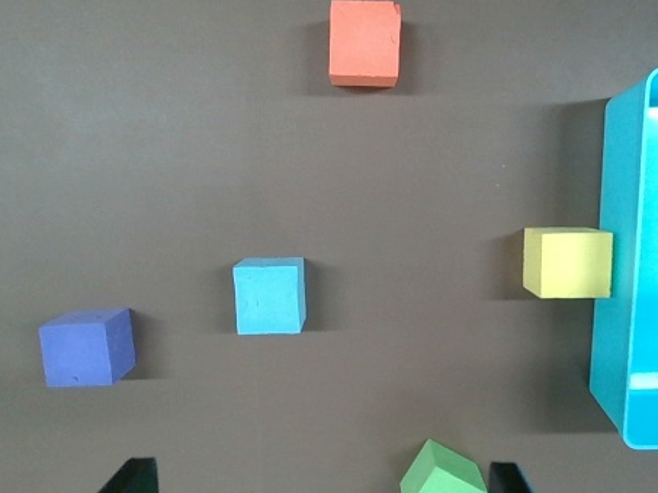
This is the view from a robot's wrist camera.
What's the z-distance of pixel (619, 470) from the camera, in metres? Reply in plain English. The range from the camera to pixel (619, 470) is 0.570 m.
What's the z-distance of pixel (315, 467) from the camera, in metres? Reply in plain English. The range from the camera to pixel (315, 467) is 0.592 m.
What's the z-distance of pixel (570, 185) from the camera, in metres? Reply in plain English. The range from the camera to pixel (570, 185) is 0.539 m.
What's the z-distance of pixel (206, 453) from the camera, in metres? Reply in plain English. The range from the camera to pixel (206, 453) is 0.598 m.
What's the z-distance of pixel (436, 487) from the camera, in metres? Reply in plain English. The range from the camera to pixel (436, 487) is 0.522 m.
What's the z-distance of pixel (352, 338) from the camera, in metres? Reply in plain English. The range from the camera to pixel (352, 338) is 0.572 m.
